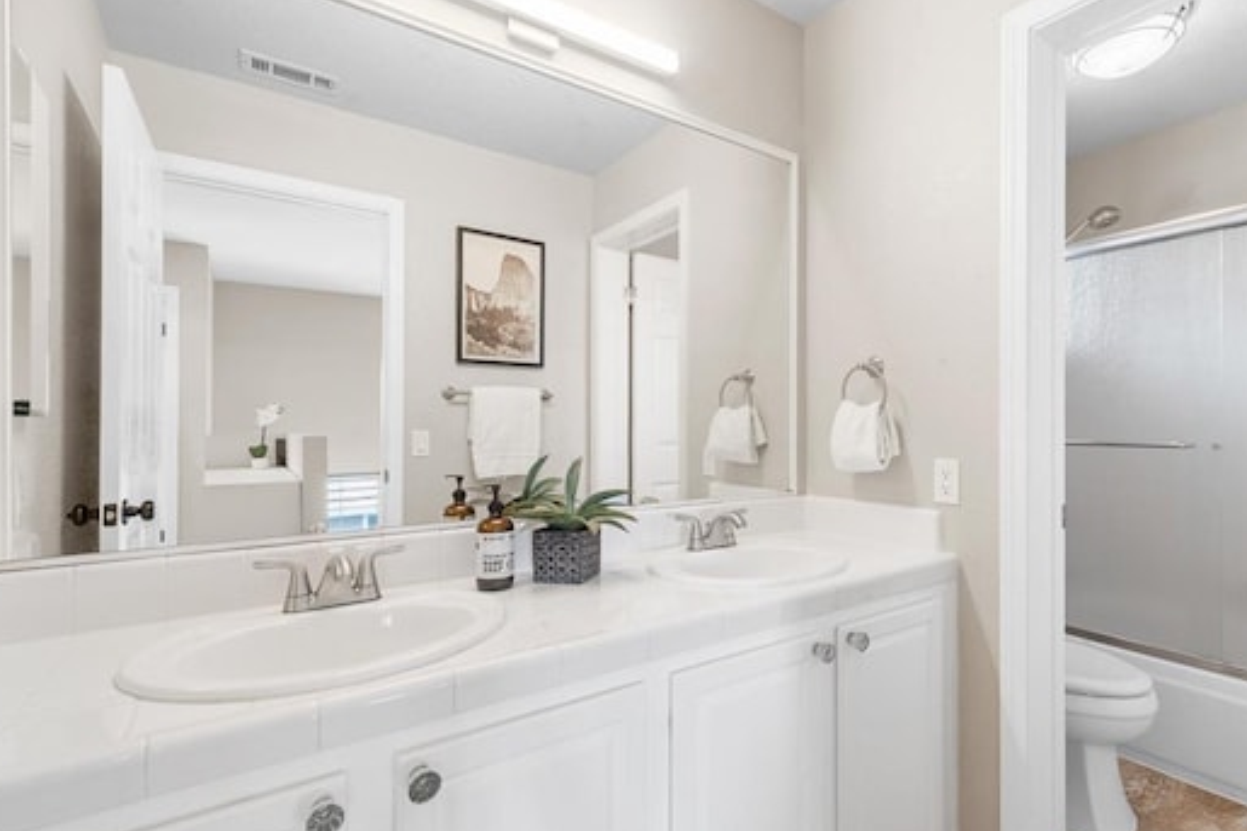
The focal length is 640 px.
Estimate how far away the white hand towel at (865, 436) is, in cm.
170.7
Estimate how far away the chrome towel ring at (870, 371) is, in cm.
177.7
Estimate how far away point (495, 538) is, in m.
1.242
